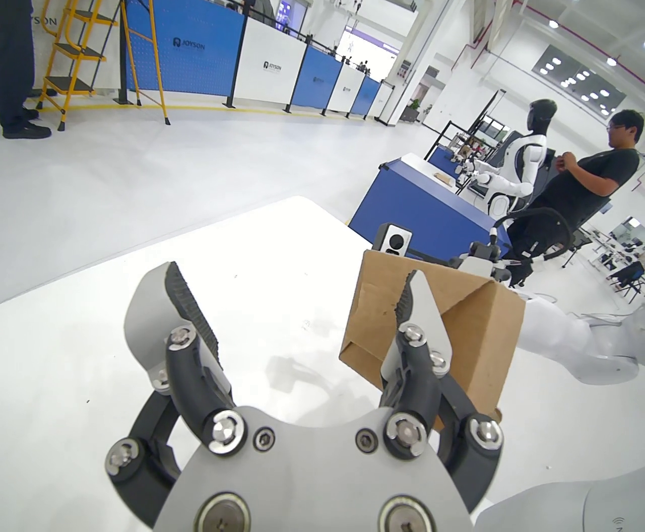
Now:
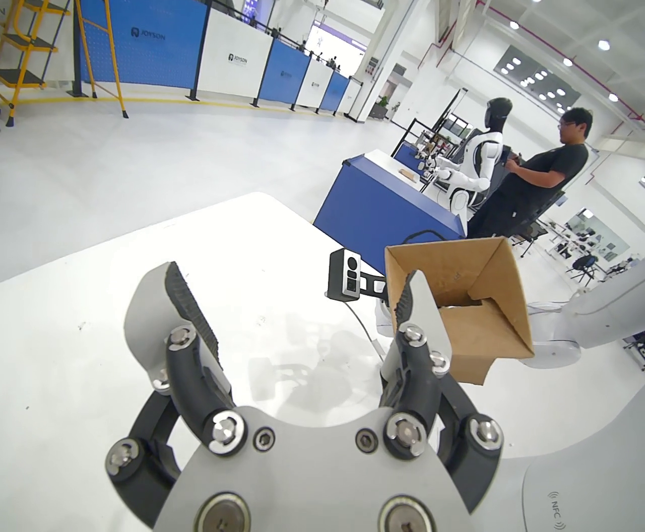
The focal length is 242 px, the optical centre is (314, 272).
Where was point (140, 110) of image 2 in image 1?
[181, 117]
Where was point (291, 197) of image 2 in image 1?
[321, 201]
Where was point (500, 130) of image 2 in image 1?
[543, 132]
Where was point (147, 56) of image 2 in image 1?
[187, 65]
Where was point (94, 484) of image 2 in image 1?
hidden
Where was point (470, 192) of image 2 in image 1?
[511, 197]
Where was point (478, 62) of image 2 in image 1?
[516, 62]
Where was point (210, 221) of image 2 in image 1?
[254, 224]
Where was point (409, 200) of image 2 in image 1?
[448, 204]
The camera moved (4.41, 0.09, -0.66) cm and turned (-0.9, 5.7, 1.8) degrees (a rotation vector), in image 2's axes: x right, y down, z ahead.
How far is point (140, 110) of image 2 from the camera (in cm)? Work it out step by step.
Match in image 1: (181, 117)
Lens distortion: too large to triangulate
Depth by eye ≈ 227.7 cm
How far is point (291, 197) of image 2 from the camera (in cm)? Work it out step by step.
Match in image 1: (321, 201)
Lens distortion: small
With the camera's turn undone = (321, 201) rotated by (0.9, -5.7, -1.8) degrees = (295, 197)
Parallax in x = 295 - 291 = 4 px, too small to triangulate
Depth by eye ≈ 233.0 cm
